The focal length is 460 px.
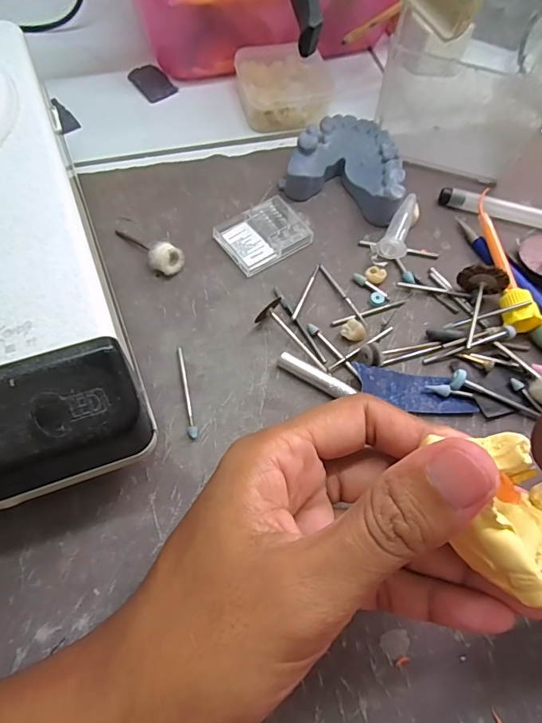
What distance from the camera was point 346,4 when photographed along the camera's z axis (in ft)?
1.036

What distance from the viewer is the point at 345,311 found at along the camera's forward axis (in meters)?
0.240

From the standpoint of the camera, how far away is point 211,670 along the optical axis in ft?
0.331

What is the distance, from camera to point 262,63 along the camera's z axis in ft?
1.012

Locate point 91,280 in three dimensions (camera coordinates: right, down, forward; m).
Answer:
(-0.061, -0.027, 0.155)

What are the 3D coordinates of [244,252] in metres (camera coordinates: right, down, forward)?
(-0.014, -0.058, 0.248)

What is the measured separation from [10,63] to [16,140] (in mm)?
47

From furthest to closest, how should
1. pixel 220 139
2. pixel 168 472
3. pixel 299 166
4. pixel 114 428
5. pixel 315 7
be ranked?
pixel 220 139
pixel 299 166
pixel 315 7
pixel 168 472
pixel 114 428

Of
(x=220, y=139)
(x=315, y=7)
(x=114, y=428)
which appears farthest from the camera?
(x=220, y=139)

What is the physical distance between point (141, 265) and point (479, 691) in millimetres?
239

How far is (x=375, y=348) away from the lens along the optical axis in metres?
0.217

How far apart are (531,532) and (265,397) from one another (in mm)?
118

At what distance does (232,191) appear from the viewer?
0.272m

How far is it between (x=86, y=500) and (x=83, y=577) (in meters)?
0.030

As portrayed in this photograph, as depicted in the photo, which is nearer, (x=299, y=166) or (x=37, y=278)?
(x=37, y=278)

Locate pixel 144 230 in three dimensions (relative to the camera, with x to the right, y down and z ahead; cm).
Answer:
(-6.9, -7.1, 25.4)

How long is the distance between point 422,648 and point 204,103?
32.6 cm

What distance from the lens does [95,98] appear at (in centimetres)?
30.3

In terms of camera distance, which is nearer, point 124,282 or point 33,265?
point 33,265

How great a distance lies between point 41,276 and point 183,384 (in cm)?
7.9

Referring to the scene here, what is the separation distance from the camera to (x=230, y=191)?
0.273 m

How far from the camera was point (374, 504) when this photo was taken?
0.360ft
